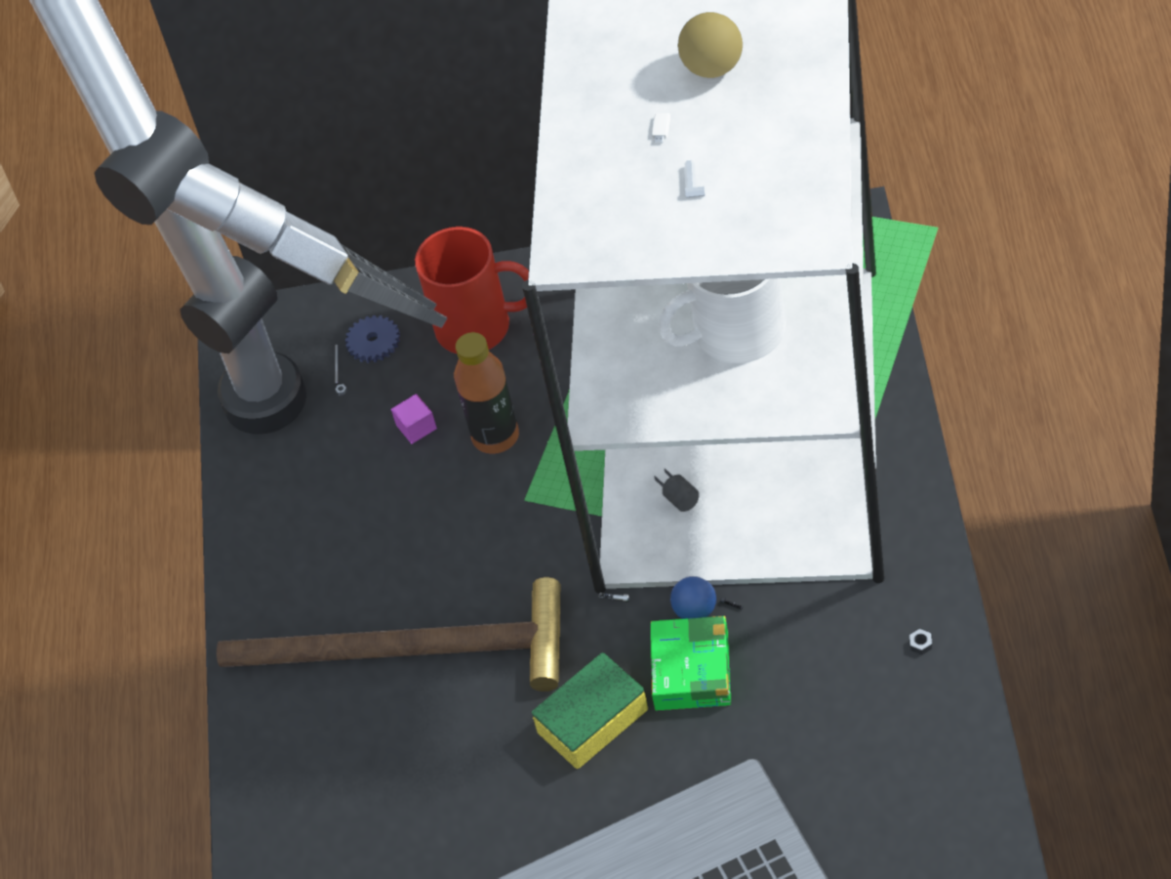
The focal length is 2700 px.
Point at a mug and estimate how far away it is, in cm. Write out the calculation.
Pixel: (465, 285)
Edge pixels: (417, 255), (508, 325)
Size in the image = √((508 - 417)² + (325 - 255)²) = 115 px
True size ≈ 12.1 cm
Depth = focal length × true size / size in the image = 2700 × 12.1 / 115 = 284.1 cm
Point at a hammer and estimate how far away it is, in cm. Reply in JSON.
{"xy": [421, 642], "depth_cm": 255.6}
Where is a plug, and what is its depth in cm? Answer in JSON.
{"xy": [661, 127], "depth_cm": 230.6}
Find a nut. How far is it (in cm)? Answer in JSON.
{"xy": [920, 636], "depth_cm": 250.8}
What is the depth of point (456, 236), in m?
2.75
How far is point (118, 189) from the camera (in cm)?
226.5
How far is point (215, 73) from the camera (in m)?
3.06
